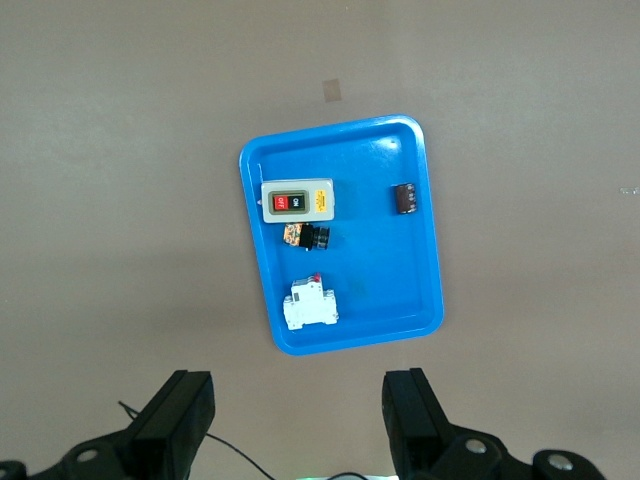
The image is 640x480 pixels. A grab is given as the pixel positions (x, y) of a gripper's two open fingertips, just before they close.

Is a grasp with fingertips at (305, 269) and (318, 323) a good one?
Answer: Yes

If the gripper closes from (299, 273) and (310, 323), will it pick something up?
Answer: Yes

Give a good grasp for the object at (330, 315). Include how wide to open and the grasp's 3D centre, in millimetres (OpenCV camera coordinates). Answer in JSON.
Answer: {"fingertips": [[281, 302], [338, 293]], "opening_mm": 90, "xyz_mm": [-21, 84, 607]}

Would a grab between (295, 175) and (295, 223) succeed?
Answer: Yes

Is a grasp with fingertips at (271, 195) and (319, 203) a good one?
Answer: No

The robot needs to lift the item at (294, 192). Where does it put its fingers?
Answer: [[297, 172], [300, 226]]

